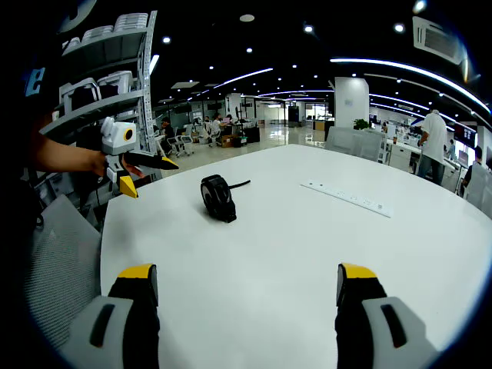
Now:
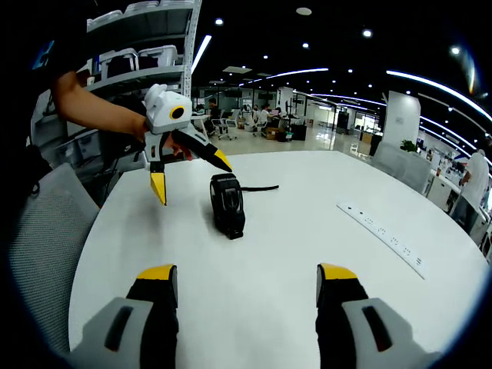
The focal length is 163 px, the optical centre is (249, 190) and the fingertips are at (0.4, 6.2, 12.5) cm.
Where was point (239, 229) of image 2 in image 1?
[232, 213]
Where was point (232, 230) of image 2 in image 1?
[228, 215]
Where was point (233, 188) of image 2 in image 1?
[221, 184]
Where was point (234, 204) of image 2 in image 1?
[226, 195]
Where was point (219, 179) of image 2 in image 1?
[209, 180]
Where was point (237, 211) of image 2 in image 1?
[227, 200]
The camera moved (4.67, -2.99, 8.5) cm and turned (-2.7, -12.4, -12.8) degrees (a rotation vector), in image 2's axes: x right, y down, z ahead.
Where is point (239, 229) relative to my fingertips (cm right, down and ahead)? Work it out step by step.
In image 1: (232, 213)
Lens distortion: small
With the camera's turn undone = (232, 213) rotated by (2.7, 12.4, 12.8) degrees = (263, 205)
Disparity in x = 263 - 239 = 24 px
Pixels from centre = 263 - 249 = 14 px
Depth = (focal length * move right - pixels from centre * move ahead) / disparity = (163 * 4.67 - 14 * 8.5) / 24 = (761.21 - 119) / 24 = 642.21 / 24 = 26.8 cm
Right of the camera ≈ -1.8 cm
Down from the camera ≈ 6.5 cm
From the fingertips = (right, down, depth) - fingertips = (-1.8, 6.5, 26.8) - (0.4, 6.2, 12.5) = (-2.2, 0.3, 14.3) cm
Between the fingers? no
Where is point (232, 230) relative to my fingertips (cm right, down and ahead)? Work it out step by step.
In image 1: (228, 215)
Lens distortion: small
With the camera's turn undone = (228, 215) rotated by (2.7, 12.4, 12.8) degrees = (259, 206)
Disparity in x = 259 - 232 = 27 px
Pixels from centre = 259 - 249 = 10 px
Depth = (focal length * move right - pixels from centre * move ahead) / disparity = (163 * 4.67 - 10 * 8.5) / 27 = (761.21 - 85) / 27 = 676.21 / 27 = 25.0 cm
Right of the camera = (x - centre x) * depth / focal length = (232 - 249) * 25.0 / 163 = -2.6 cm
Down from the camera = (y - centre y) * depth / focal length = (230 - 190) * 25.0 / 163 = 6.1 cm
From the fingertips = (right, down, depth) - fingertips = (-2.6, 6.1, 25.0) - (0.4, 6.2, 12.5) = (-3.0, -0.1, 12.5) cm
Between the fingers? no
